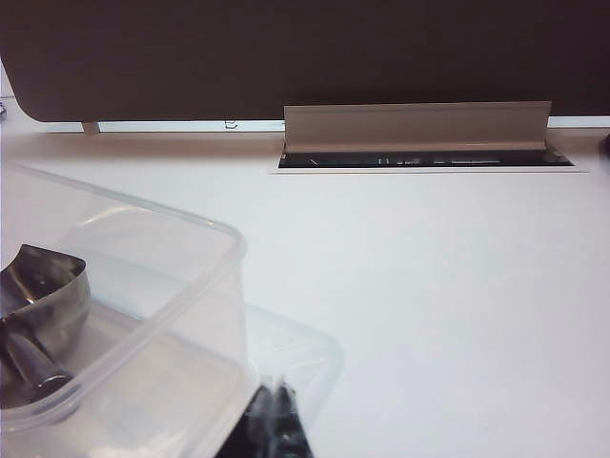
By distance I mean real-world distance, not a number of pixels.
Distance from the spot at pixel (416, 233) to the spot at pixel (457, 104)? No need to be exact. Say it as you would aloud.
twenty-seven centimetres
Distance from the spot at pixel (190, 23) to the spot at pixel (51, 75)? No need to be exact. Say it as you would aloud.
twenty-three centimetres
Distance from the spot at pixel (221, 250) to the spot at pixel (218, 388)? No need to be exact. Say it as you would aloud.
thirteen centimetres
Measured from the camera, is the spot at pixel (190, 23) farther than the spot at pixel (416, 233)? (yes/no)
yes
Which is further off, the spot at pixel (88, 423) or the spot at pixel (51, 75)?
the spot at pixel (51, 75)
Of the spot at pixel (221, 250) and the spot at pixel (457, 104), which has the smaller depth?
the spot at pixel (221, 250)
What's the camera depth reading for the spot at pixel (218, 388)? No need to be exact. Say it as you would aloud.
twenty-seven centimetres
